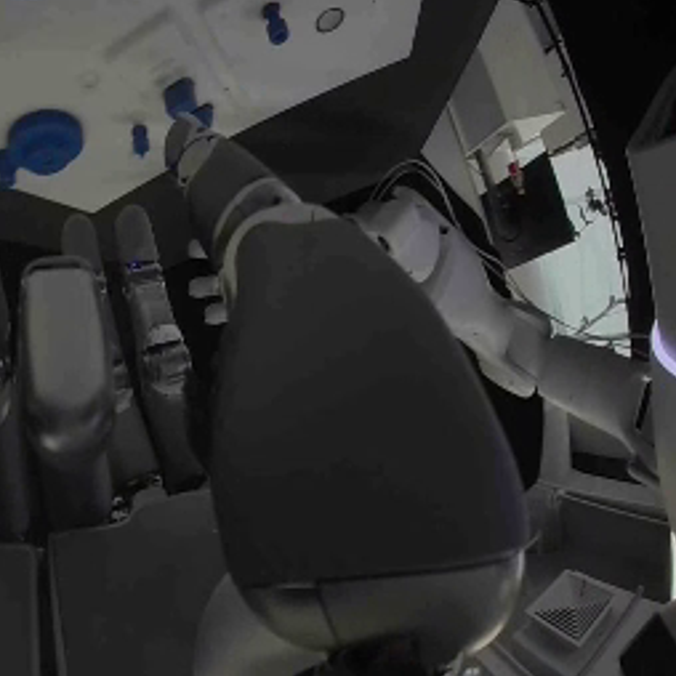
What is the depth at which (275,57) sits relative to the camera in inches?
9.13

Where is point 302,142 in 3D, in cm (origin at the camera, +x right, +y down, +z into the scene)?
(-3.7, -19.0, 40.8)

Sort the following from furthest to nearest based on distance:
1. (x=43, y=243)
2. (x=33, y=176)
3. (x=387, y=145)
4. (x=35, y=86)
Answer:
1. (x=387, y=145)
2. (x=43, y=243)
3. (x=33, y=176)
4. (x=35, y=86)

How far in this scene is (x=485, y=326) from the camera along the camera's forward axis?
0.567 m

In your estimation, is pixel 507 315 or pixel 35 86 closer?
pixel 35 86

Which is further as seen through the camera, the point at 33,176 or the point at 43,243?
the point at 43,243

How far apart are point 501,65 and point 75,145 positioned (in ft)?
5.858

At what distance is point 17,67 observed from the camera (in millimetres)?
116

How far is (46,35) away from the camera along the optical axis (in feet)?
0.370

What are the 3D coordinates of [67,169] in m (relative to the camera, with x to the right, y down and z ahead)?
(-0.229, -0.116, 0.232)

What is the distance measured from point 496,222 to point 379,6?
1.779m

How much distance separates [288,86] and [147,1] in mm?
158

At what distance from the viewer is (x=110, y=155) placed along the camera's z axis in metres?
0.249

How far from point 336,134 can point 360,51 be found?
0.511ft

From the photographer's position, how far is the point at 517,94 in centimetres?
143.2

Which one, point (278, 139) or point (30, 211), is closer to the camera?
point (30, 211)

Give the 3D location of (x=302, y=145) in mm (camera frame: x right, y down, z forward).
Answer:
(-38, -189, 413)

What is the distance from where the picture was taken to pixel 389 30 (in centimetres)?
25.9

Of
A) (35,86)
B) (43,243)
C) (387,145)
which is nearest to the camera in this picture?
(35,86)

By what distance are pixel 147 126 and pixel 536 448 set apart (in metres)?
1.756

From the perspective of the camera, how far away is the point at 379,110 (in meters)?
0.407

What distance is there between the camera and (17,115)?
0.146m

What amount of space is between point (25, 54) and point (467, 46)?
1.324 feet
